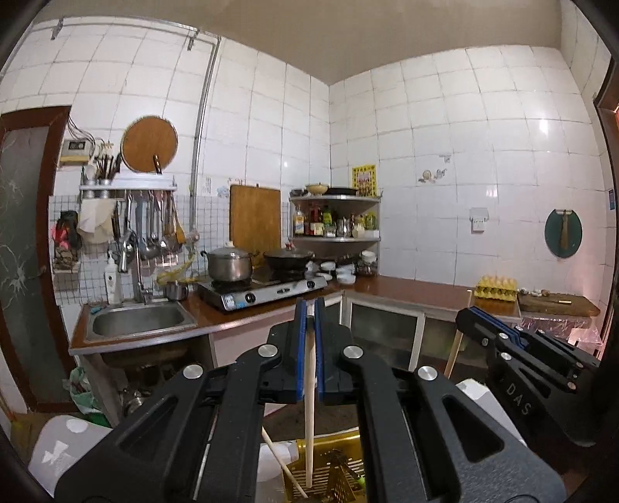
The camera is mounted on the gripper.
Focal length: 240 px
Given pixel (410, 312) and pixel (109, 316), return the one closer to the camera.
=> Pixel (109, 316) is closer.
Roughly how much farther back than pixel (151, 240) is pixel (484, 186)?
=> Pixel (484, 186) is farther by 0.20 metres.
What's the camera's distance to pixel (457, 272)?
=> 1.51 metres.
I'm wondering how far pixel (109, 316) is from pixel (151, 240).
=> 0.49 metres
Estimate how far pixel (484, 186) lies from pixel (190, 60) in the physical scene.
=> 2.27 metres
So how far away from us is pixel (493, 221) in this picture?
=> Depth: 1.30 metres.
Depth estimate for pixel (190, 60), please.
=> Estimated at 1.15 metres.
